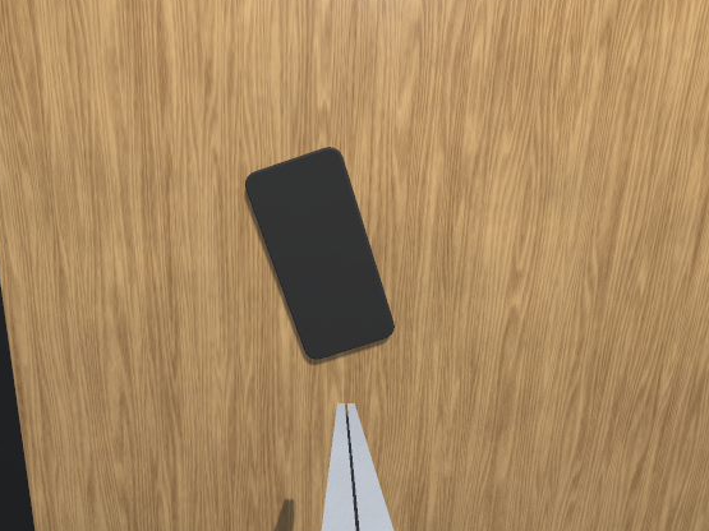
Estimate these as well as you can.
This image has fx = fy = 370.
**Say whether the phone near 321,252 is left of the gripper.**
yes

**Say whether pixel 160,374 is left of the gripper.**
yes

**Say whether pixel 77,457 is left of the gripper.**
yes

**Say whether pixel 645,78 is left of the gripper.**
no

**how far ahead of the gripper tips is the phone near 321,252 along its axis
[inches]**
4.7 inches

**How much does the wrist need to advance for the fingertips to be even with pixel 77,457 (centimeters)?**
11.7 centimeters

